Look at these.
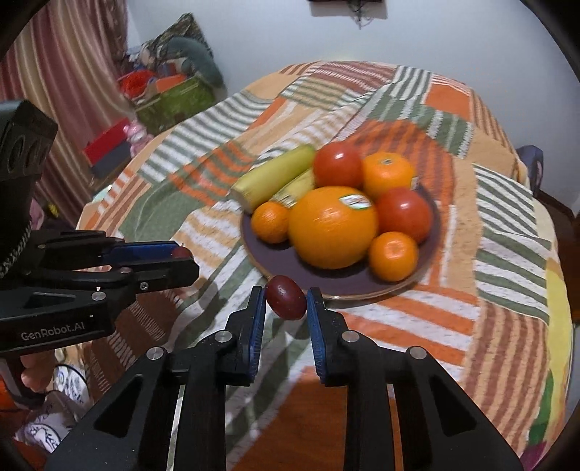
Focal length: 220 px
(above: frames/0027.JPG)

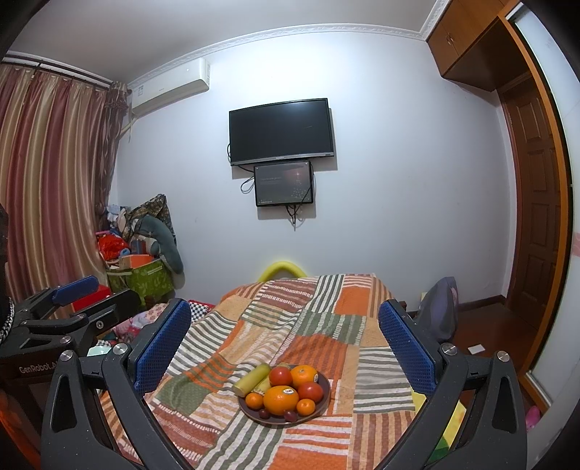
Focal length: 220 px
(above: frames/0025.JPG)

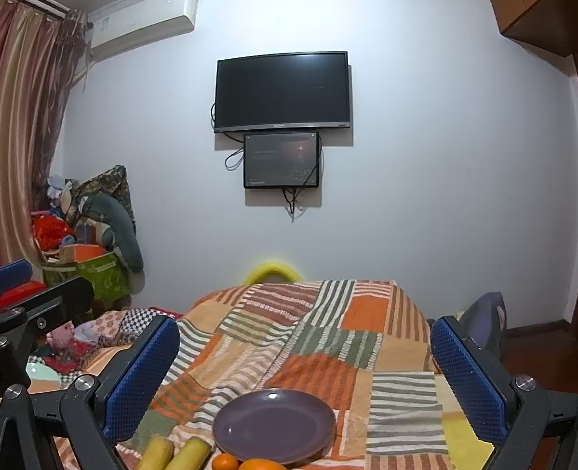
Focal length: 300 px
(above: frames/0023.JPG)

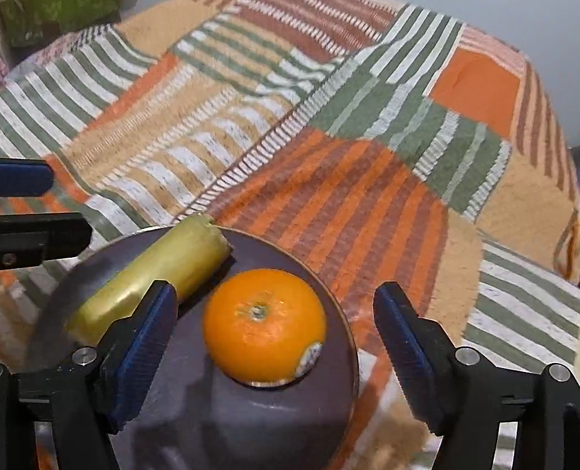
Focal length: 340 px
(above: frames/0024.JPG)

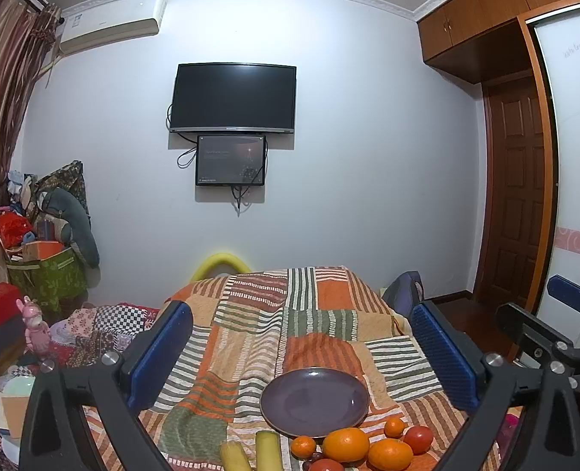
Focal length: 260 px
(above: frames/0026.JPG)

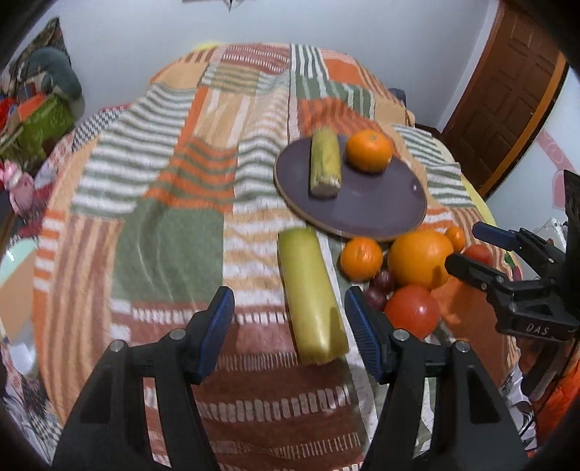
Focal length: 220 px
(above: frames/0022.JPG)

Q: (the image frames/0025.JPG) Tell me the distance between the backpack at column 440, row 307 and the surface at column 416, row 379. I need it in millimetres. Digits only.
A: 1575
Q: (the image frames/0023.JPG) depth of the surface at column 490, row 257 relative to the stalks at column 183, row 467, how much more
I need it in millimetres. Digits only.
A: 1188
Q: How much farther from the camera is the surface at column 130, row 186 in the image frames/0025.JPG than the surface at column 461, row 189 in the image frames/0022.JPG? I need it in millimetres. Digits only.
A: 1441
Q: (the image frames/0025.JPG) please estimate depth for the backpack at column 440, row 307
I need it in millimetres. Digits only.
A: 1199
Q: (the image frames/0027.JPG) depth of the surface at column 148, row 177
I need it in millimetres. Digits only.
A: 331
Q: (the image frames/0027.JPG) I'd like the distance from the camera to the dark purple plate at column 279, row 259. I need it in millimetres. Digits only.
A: 185
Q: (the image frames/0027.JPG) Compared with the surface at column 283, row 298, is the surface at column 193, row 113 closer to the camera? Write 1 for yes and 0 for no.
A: 0
